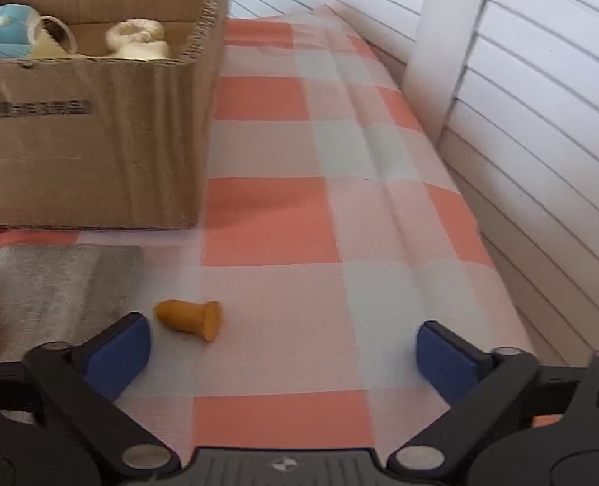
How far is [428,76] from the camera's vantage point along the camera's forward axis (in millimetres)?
316

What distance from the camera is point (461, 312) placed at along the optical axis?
0.584 feet

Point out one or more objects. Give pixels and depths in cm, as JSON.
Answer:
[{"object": "small orange foam earplug", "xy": [192, 317], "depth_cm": 15.5}]

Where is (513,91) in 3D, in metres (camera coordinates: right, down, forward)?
(0.136, -0.094, 0.261)

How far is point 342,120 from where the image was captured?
27.4cm

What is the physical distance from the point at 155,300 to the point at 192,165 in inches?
2.05

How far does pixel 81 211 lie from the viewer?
0.175 metres

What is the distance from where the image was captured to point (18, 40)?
0.232m

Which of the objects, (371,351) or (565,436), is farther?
(371,351)

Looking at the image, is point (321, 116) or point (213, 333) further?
point (321, 116)

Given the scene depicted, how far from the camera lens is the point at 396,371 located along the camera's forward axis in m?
0.156

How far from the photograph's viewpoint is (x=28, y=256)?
0.531ft

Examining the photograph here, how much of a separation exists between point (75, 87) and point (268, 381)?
0.117 meters

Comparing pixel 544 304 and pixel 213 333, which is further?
pixel 544 304

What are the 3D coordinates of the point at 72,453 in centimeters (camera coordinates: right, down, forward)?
(-3.1, 3.0, 5.4)

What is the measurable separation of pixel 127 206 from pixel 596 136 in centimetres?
24.4

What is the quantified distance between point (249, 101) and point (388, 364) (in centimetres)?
18.7

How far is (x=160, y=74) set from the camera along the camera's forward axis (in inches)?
5.40
